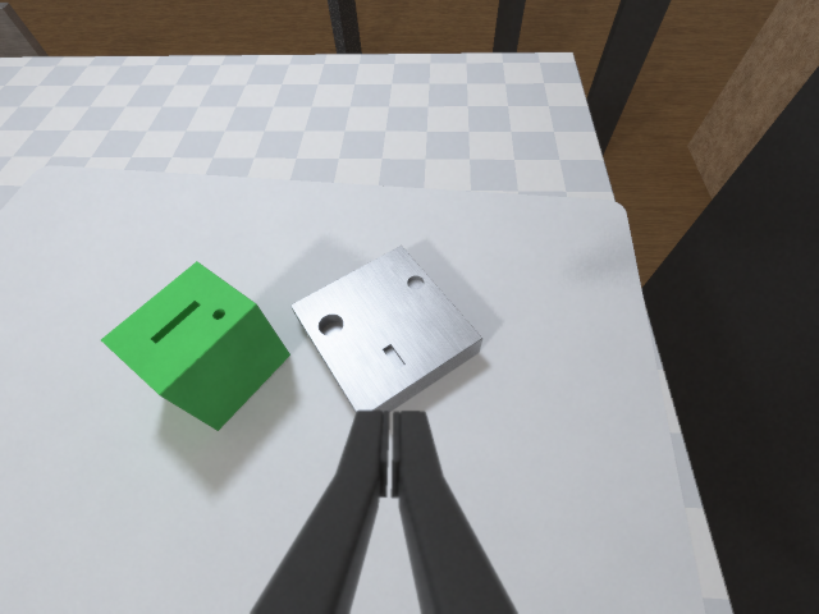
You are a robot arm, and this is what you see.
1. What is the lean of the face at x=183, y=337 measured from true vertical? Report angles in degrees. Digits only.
90
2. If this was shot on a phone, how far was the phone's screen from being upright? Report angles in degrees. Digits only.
59
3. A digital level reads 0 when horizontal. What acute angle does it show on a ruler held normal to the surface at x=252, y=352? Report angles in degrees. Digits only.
0
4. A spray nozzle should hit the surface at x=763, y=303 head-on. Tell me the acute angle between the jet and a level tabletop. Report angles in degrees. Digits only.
0
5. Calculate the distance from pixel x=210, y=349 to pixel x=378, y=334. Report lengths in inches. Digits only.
4
